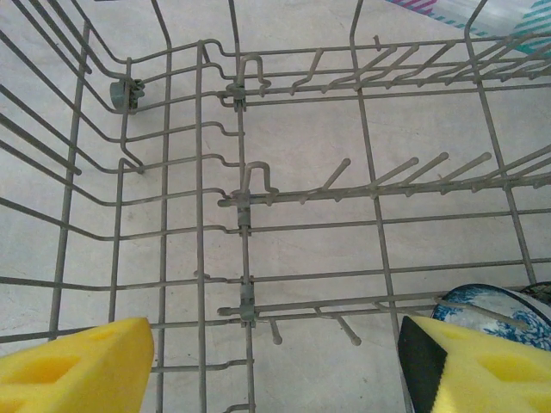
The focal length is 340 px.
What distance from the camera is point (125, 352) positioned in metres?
0.078

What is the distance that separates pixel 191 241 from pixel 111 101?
0.176 metres

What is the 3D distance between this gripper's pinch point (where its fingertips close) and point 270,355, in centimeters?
20.1

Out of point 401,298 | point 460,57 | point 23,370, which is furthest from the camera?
point 460,57

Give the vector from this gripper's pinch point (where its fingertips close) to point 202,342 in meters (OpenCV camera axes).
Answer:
(-0.045, 0.050, 0.120)

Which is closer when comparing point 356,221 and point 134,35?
point 356,221

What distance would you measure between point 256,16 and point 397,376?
0.389 m

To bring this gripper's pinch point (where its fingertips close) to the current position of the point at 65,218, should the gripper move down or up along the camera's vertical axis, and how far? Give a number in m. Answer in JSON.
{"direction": "up", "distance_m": 0.027}

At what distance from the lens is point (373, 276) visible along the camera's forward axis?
29.3 cm

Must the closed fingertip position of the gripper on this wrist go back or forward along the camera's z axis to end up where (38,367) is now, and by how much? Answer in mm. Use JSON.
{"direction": "back", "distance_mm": 23}

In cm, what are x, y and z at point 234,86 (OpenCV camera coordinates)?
(-3.3, -10.9, 30.3)

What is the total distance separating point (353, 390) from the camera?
26.6cm

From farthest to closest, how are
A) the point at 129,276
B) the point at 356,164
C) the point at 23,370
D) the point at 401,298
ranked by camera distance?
the point at 356,164
the point at 129,276
the point at 401,298
the point at 23,370

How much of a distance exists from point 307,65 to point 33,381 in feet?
1.173

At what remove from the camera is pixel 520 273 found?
28.9 cm

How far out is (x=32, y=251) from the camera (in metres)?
0.303

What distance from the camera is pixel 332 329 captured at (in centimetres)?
28.0

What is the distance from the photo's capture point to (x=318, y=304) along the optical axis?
27.0 centimetres

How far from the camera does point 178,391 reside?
0.880 feet

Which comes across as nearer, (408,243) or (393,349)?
(393,349)

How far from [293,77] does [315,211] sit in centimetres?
14.9

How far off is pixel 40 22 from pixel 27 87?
0.089m

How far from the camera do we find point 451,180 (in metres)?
0.313

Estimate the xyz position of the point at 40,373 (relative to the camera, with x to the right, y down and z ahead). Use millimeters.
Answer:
(-48, 35, 70)

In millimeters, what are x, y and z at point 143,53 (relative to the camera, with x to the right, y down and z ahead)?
(-141, -170, 370)

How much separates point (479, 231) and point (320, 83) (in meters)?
0.209

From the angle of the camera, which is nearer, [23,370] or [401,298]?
[23,370]
